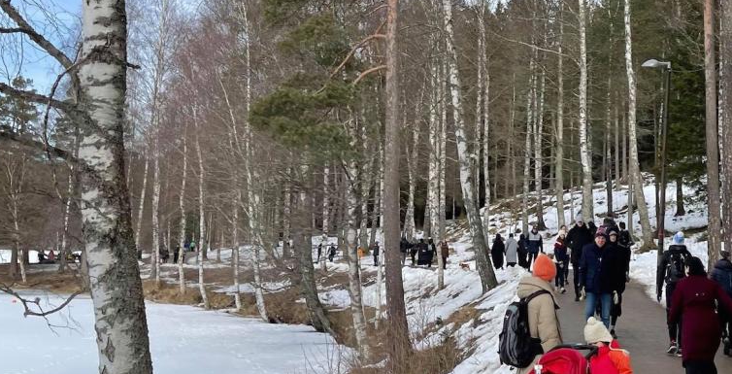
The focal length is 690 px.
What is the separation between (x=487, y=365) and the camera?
9133 millimetres

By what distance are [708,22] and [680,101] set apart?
11619 mm

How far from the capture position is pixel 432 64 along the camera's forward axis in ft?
75.2

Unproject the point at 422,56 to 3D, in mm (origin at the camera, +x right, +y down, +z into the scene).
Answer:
(1744, -3970, 20999)

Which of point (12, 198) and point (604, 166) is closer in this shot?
point (12, 198)

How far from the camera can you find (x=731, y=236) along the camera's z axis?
42.9ft

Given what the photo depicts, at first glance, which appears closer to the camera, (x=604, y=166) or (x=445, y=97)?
(x=445, y=97)

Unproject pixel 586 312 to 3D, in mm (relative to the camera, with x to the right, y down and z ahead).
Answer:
(3377, 1914, 10269)

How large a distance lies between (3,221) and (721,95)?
42.6 feet

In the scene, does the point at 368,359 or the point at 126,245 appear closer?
the point at 126,245

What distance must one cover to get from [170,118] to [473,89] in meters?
12.4

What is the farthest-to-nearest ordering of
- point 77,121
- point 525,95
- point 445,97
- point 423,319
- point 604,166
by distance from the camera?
point 604,166, point 525,95, point 445,97, point 423,319, point 77,121

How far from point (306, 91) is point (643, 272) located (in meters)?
11.7

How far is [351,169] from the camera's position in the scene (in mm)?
18269

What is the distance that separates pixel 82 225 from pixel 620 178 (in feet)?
163

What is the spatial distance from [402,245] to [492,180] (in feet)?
67.6

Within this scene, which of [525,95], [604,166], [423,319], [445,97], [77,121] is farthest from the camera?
[604,166]

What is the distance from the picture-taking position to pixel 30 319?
23.7 meters

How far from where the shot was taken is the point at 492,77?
3099cm

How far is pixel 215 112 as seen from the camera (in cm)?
2327

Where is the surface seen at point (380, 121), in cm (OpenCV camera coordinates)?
(38, -171, 1808)

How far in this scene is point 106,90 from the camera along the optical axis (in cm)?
485

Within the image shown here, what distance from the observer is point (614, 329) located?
1088 cm
